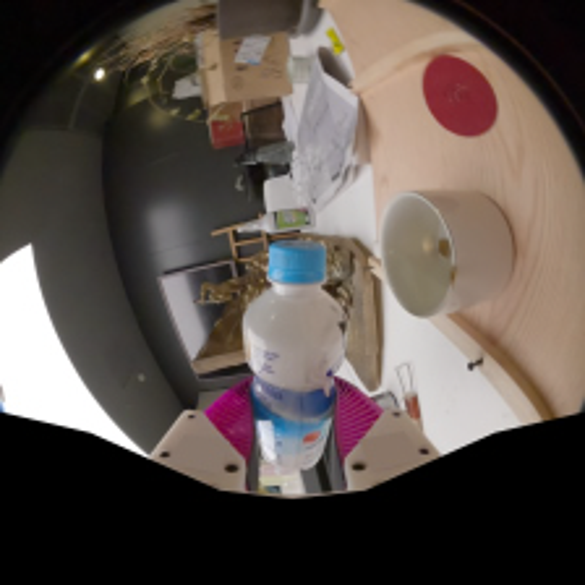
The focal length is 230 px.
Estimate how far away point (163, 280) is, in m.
2.230
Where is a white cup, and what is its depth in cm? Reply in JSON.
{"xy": [442, 252], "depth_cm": 17.5}
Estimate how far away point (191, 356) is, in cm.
260.6
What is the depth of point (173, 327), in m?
2.492
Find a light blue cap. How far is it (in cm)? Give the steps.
Location: (291, 259)
Opposite edges: (270, 262), (325, 262)
Apparent span = 325 − 270 = 55 px
Physical span ≈ 2.4 cm
Distance = focal length × physical span / apparent span = 230 × 2.4 / 55 = 10.0 cm
